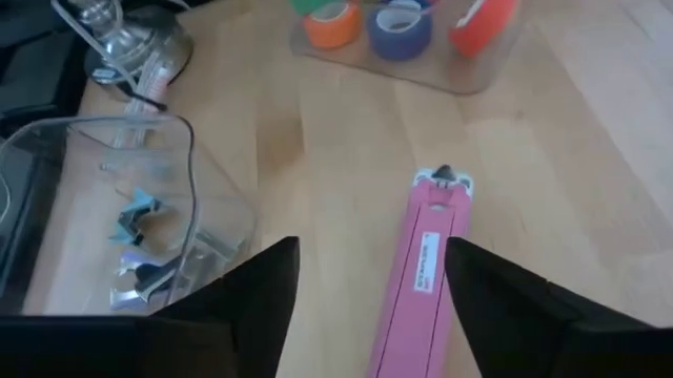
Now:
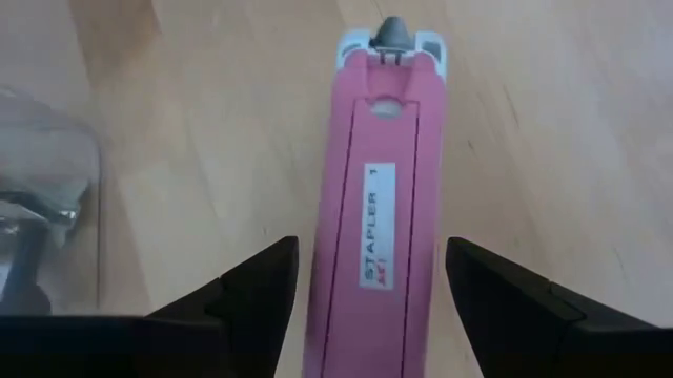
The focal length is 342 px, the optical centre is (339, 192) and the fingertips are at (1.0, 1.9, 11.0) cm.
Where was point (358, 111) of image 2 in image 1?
[422, 207]
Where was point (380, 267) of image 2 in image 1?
[426, 281]
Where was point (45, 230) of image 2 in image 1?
[216, 260]
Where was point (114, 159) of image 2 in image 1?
[263, 225]
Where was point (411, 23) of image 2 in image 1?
[458, 169]
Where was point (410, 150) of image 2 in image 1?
[448, 228]
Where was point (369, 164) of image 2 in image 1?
[425, 232]
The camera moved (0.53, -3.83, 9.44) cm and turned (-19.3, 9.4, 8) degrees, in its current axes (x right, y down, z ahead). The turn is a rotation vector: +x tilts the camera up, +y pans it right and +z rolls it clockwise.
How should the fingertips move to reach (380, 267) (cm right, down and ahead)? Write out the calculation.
Same point in image 1: (426, 281)
Lens distortion: small
Without the rotation = (426, 281) rotated by (19.3, -9.4, -8) degrees = (369, 155)
Disparity in y = 155 - 267 = -112 px
Pixels from centre = 155 - 192 = -37 px
Depth = (focal length · move down - pixels from centre · move ahead) / disparity = (342 · (-3.83) - (-37) · 9.44) / (-112) = (-1309.86 - (-349.28)) / (-112) = -960.58 / (-112) = 8.6 cm
Right of the camera = (x - centre x) · depth / focal length = (380 - 339) · 8.6 / 342 = 1.0 cm
Down from the camera = (y - centre y) · depth / focal length = (267 - 192) · 8.6 / 342 = 1.9 cm
Offset = (right, down, depth) - fingertips = (1.0, 1.9, 8.6) - (1.0, 1.9, 11.0) = (0.0, 0.0, -2.4) cm
Between the fingers? yes
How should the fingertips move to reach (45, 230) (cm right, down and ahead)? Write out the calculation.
Same point in image 1: (216, 260)
Lens distortion: small
Without the rotation = (216, 260) rotated by (19.3, -9.4, -8) degrees = (154, 166)
Disparity in x = 154 - 45 = 109 px
Pixels from centre = 154 - 339 = -185 px
Depth = (focal length · move right - pixels from centre · move ahead) / disparity = (342 · 0.53 - (-185) · 9.44) / 109 = (181.26 - (-1746.4)) / 109 = 1927.66 / 109 = 17.7 cm
Right of the camera ≈ -15.5 cm
Down from the camera ≈ 2.0 cm
Offset = (right, down, depth) - fingertips = (-15.5, 2.0, 17.7) - (1.0, 1.9, 11.0) = (-16.5, 0.1, 6.7) cm
Between the fingers? no
